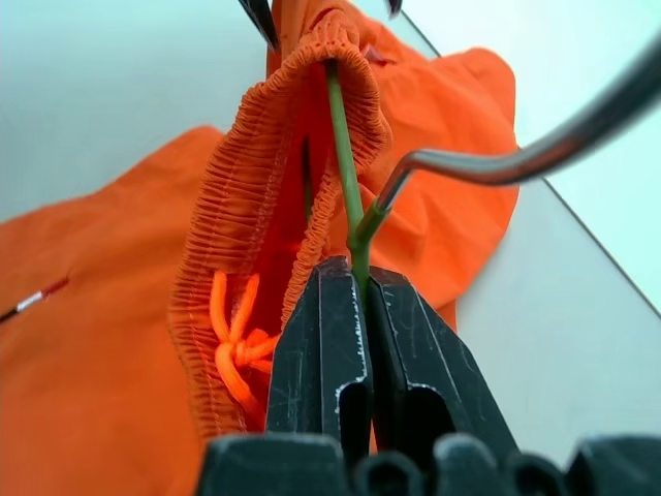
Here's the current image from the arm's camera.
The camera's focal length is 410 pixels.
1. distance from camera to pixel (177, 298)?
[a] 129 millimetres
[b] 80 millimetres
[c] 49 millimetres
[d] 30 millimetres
a
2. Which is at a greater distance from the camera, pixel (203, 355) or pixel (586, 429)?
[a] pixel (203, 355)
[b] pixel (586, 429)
b
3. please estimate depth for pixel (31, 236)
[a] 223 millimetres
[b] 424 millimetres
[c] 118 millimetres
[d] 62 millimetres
a
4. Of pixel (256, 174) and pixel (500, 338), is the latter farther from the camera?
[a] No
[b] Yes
b
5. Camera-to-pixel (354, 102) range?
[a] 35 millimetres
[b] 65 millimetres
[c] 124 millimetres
c
